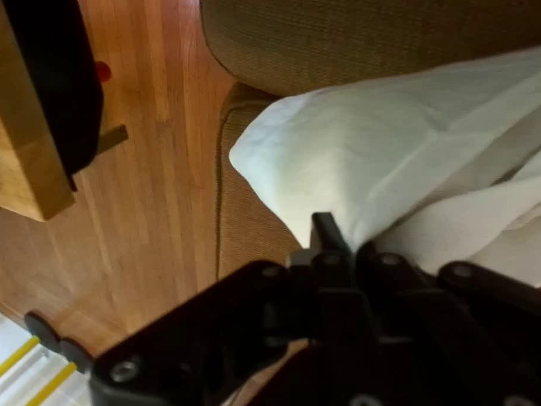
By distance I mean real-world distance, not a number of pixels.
Distance, the spot at (52, 275) to the spot at (97, 77)?
Around 226.1 cm.

Distance, the spot at (406, 290) to the spot at (310, 278)?
Around 2.6 cm.

Distance, the spot at (193, 111) to the spot at (98, 25)?
Around 33.8 cm.

When you look at this photo, can you tell me which of the two, the spot at (52, 275) or the spot at (406, 290), is positioned farther away from the camera that took it?
The spot at (52, 275).

